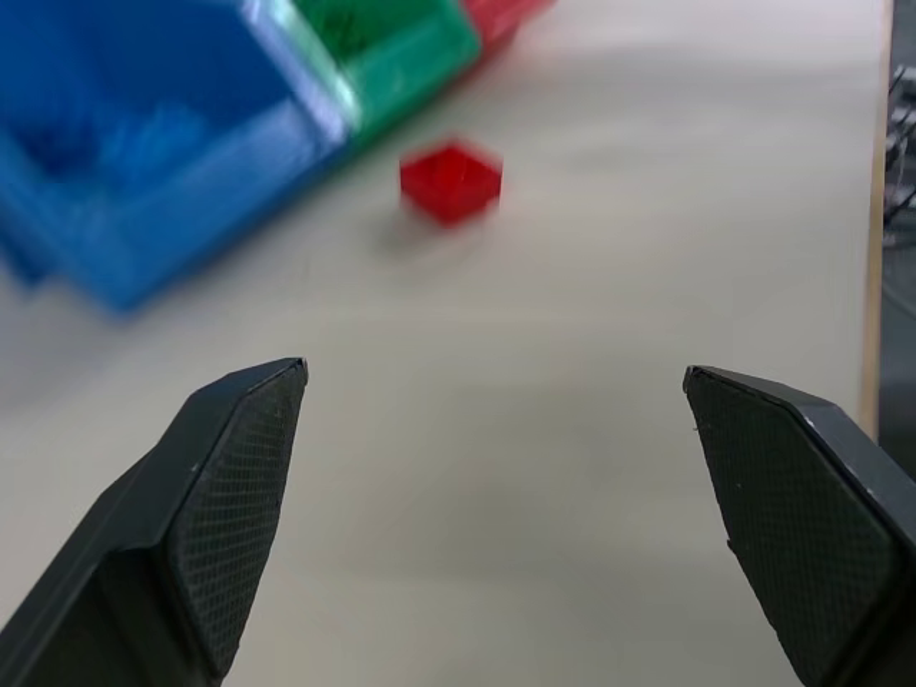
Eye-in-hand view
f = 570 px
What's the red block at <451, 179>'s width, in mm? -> 41 mm
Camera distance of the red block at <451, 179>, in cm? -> 24.3 cm
